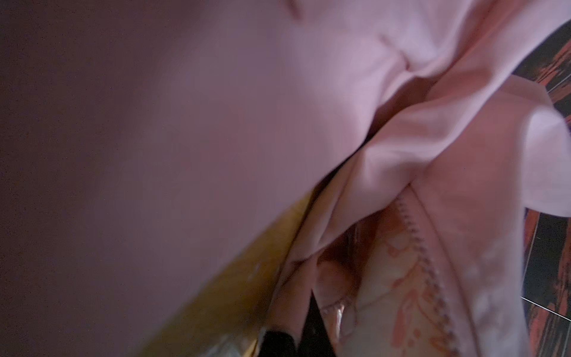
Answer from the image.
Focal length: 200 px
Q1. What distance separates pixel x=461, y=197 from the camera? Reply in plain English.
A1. Pixel x=461, y=197 is at a depth of 6.9 centimetres.

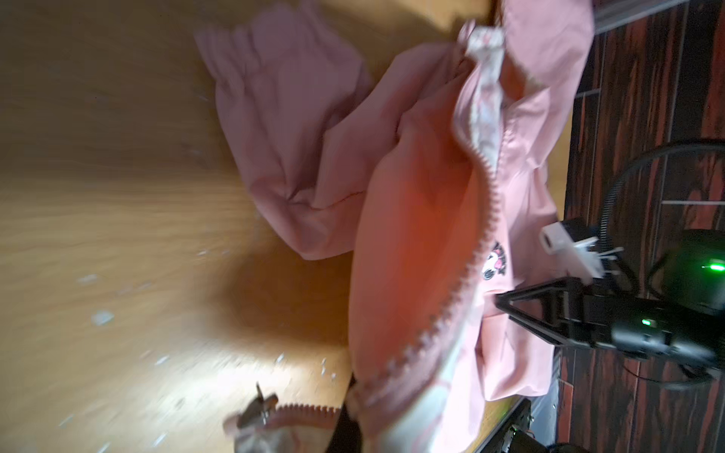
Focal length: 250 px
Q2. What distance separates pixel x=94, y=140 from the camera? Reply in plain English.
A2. Pixel x=94, y=140 is at a depth of 12.8 centimetres.

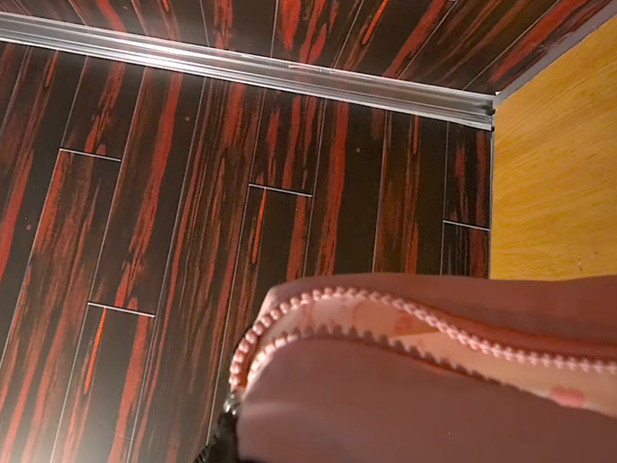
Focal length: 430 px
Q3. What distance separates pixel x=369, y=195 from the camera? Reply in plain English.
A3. Pixel x=369, y=195 is at a depth of 76.5 centimetres.

